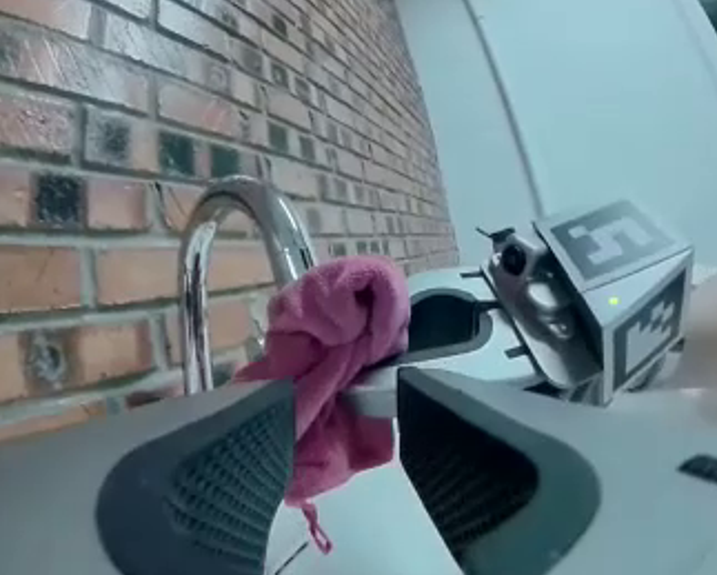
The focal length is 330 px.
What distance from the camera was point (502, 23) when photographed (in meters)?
1.24

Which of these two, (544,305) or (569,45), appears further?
(569,45)

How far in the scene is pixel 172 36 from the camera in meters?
0.28

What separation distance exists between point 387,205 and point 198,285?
0.65 metres

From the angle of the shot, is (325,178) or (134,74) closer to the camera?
(134,74)

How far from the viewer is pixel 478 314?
185mm

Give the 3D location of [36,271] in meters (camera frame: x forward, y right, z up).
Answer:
(0.188, -0.236, 0.000)

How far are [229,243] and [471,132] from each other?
1.42 metres

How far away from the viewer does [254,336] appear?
39.0cm

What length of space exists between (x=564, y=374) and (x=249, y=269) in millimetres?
341

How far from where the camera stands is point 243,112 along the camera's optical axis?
39.1 centimetres

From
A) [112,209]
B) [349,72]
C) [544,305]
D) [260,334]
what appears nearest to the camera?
[544,305]

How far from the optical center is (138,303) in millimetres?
265

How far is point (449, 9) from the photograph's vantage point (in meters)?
1.33

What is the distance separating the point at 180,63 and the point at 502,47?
159.0cm

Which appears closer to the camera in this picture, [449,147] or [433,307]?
[433,307]

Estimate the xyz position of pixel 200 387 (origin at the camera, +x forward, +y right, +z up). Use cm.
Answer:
(23.8, -11.6, -7.8)

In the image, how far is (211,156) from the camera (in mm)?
344

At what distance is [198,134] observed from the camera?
32.6 centimetres

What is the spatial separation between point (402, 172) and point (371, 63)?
1.192 feet

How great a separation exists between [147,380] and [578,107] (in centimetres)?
171.6

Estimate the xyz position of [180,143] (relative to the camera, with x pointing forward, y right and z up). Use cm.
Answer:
(30.5, -19.1, 14.9)

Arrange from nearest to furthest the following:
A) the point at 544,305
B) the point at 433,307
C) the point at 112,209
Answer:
the point at 544,305 → the point at 433,307 → the point at 112,209
